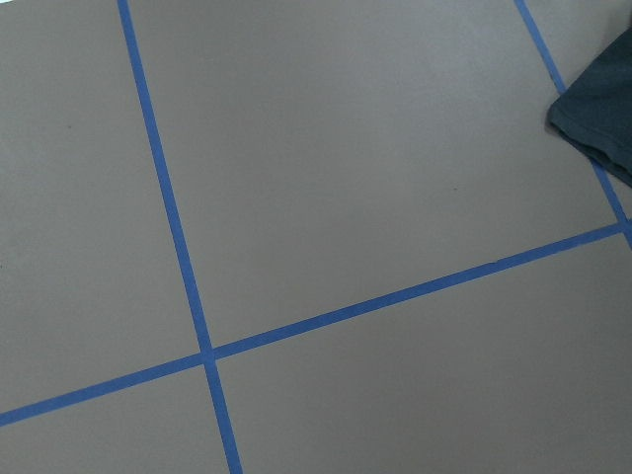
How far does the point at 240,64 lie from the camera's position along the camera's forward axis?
46.0 cm

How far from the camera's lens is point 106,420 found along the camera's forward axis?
380 mm

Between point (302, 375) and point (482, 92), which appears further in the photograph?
point (482, 92)

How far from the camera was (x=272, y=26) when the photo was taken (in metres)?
0.471

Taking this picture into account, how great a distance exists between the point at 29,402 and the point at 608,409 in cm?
49.3

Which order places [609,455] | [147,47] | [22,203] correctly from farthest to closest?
1. [147,47]
2. [22,203]
3. [609,455]

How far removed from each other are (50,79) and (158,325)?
0.267 metres

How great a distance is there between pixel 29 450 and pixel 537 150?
526 mm

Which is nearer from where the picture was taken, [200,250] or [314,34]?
[200,250]

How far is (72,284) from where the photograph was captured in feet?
1.327

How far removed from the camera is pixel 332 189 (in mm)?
433

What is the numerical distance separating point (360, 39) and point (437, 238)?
0.219 metres

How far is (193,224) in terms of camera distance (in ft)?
1.381

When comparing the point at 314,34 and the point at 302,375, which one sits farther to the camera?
the point at 314,34

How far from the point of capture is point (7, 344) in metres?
0.391

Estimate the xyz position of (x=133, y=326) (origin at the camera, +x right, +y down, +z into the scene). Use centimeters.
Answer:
(-15.8, 7.5, 39.8)

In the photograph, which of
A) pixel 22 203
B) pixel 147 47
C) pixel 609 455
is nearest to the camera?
pixel 609 455

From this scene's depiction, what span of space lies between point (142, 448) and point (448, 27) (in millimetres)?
493

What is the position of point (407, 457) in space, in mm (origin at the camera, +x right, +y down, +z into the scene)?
(75, 181, 381)

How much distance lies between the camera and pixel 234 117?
44.7 centimetres

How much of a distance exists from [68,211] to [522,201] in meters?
0.423

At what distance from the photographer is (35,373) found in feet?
1.268

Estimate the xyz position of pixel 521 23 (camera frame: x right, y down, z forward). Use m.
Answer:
(0.216, -0.228, 0.482)
